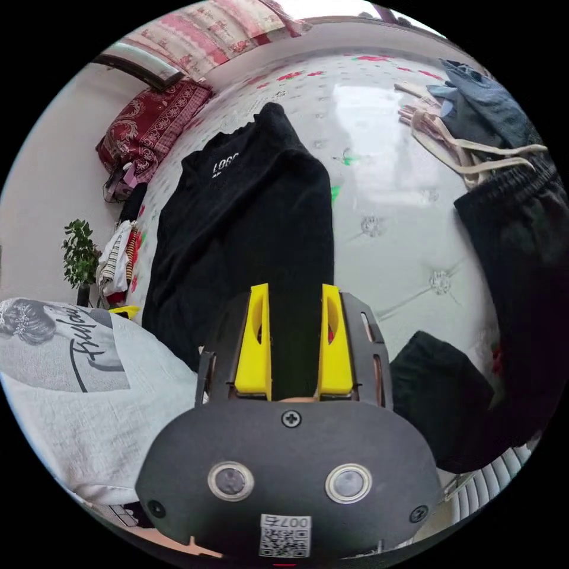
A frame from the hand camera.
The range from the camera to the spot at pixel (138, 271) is 641 millimetres.
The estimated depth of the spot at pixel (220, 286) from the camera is 330 millimetres.
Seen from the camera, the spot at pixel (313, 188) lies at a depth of 263 millimetres.
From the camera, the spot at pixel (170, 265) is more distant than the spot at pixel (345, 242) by 149 millimetres.
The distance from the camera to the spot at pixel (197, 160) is 485 millimetres.
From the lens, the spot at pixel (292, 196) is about 285 millimetres away.
